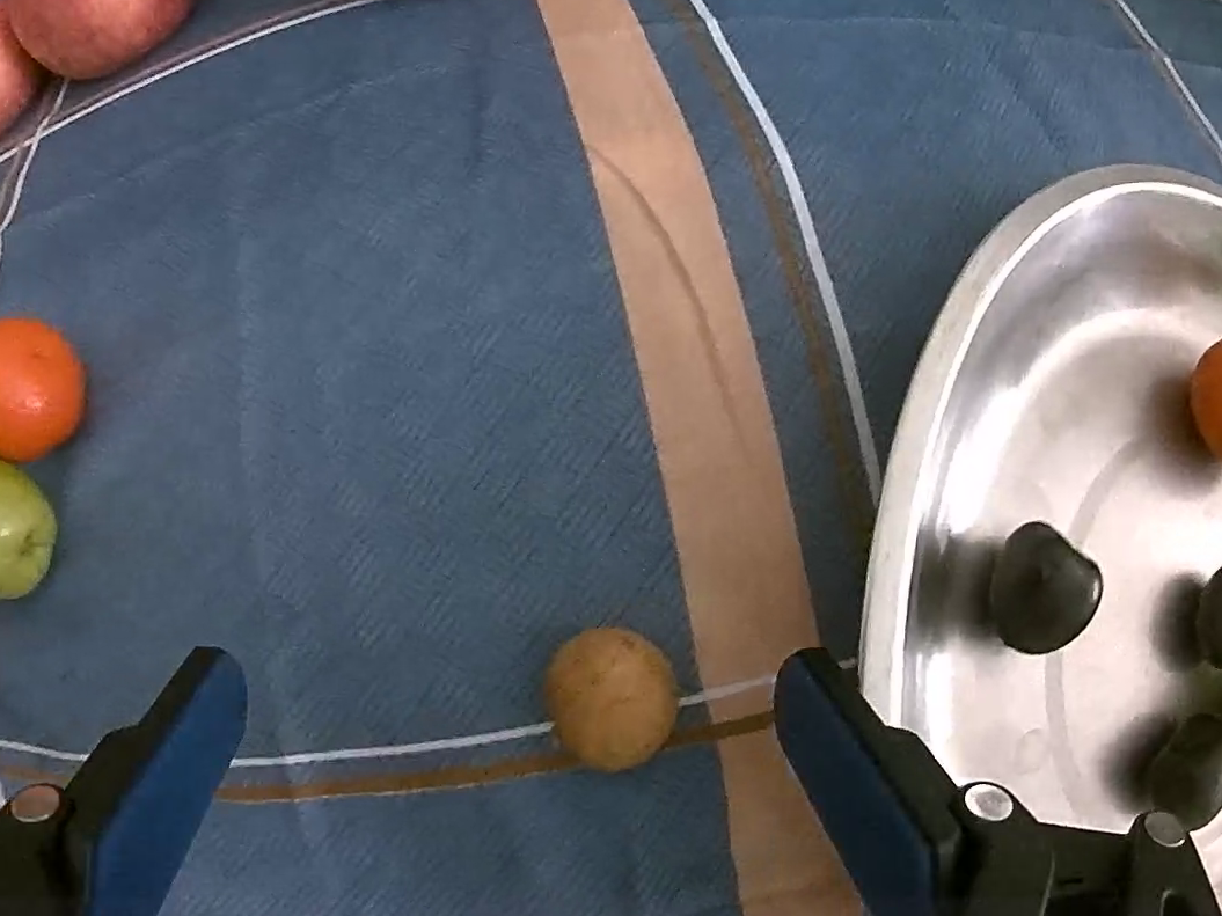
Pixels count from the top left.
Is the metal bowl at column 1089, row 222 closest to the right or left edge of the photo?
[A] left [B] right
Answer:
B
Which side edge, right or left, would the metal bowl at column 1089, row 222 leave the frame through if it took the longest horizontal path out?
[A] left [B] right
Answer:
A
